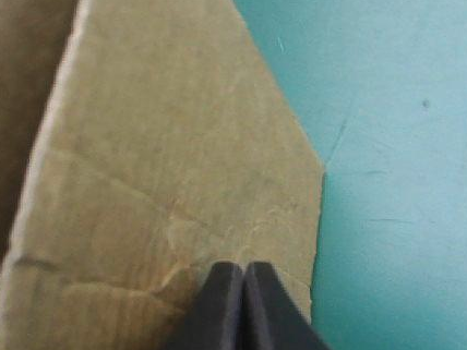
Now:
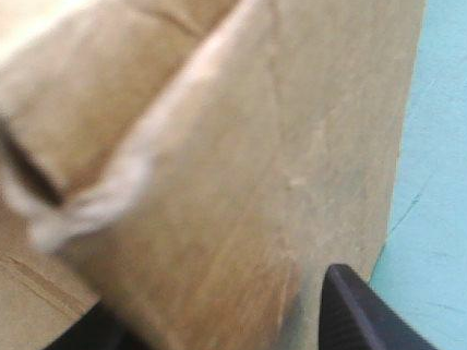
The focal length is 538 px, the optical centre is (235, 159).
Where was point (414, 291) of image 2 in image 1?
[355, 213]
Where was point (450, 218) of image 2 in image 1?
[376, 136]
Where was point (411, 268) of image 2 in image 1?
[350, 193]
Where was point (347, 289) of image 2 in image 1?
on the gripper
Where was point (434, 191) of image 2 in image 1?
[358, 113]
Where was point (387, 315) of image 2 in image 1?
on the gripper
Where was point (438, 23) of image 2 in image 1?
out of view
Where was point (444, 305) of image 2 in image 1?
[384, 220]
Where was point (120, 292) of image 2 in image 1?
on the gripper
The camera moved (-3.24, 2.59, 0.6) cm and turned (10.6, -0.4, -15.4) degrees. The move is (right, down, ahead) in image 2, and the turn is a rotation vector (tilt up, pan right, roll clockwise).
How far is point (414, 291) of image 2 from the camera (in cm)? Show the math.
Match in image 1: (355, 213)
Lens distortion: small
With the camera's turn undone = (355, 213) rotated by (-10.6, 0.4, 15.4) degrees = (331, 348)
Disparity in x = 331 − 414 = -83 px
Pixels from centre = 331 − 235 = 96 px
Depth = (focal length × move right − pixels from centre × move ahead) ÷ disparity = (538 × (-3.24) − 96 × 0.6) ÷ (-83) = (-1743.12 − 57.6) ÷ (-83) = -1800.72 ÷ (-83) = 21.7 cm
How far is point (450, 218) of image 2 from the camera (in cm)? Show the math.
Match in image 1: (376, 136)
Lens distortion: small
With the camera's turn undone = (376, 136) rotated by (-10.6, 0.4, 15.4) degrees = (370, 275)
Disparity in x = 370 − 450 = -80 px
Pixels from centre = 370 − 235 = 135 px
Depth = (focal length × move right − pixels from centre × move ahead) ÷ disparity = (538 × (-3.24) − 135 × 0.6) ÷ (-80) = (-1743.12 − 81) ÷ (-80) = -1824.12 ÷ (-80) = 22.8 cm
